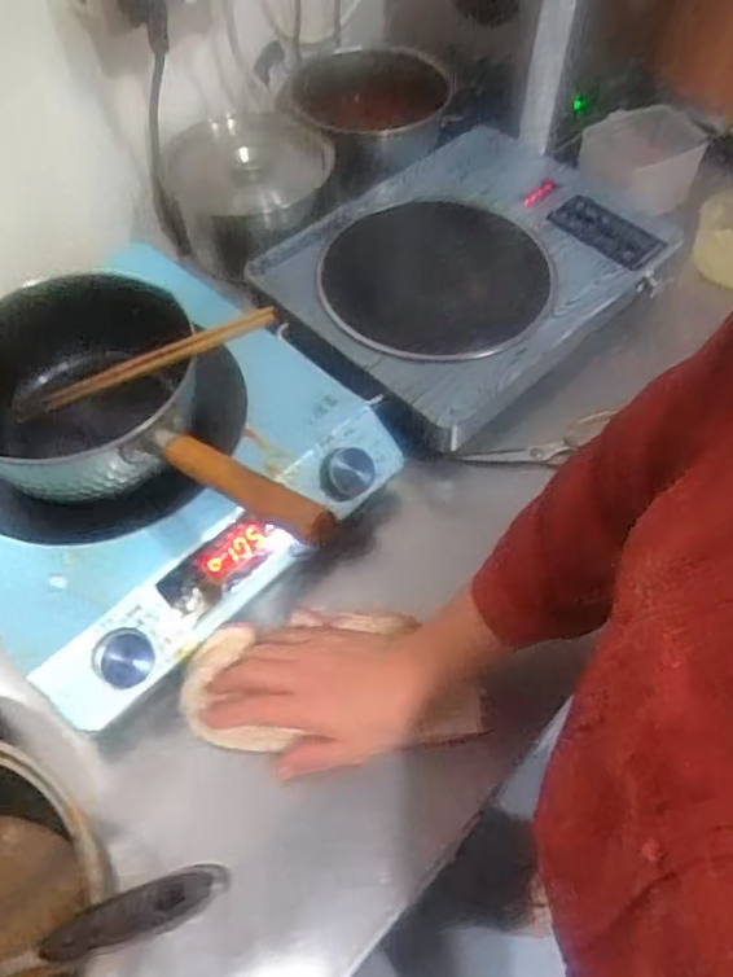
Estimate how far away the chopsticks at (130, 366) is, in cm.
58.2
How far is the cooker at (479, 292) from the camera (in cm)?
74.8
